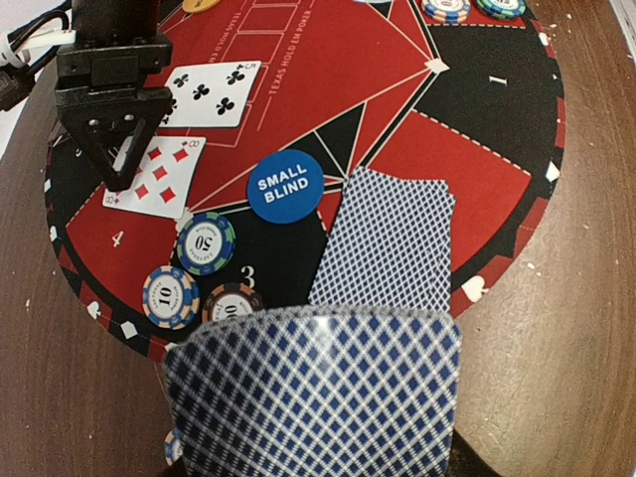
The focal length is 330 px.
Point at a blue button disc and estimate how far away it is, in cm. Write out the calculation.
Location: (285, 188)
Opposite edges: (247, 187), (323, 187)
Size in pixels = 323 - 247 = 76 px
Actual size: about 4.8 cm
Distance = focal length * actual size / size in pixels = 330 * 4.8 / 76 = 20.8 cm
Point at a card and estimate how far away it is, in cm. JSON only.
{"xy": [157, 193], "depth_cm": 21.8}
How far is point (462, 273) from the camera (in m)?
0.177
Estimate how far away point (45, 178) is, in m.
0.250
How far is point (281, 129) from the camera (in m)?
0.211
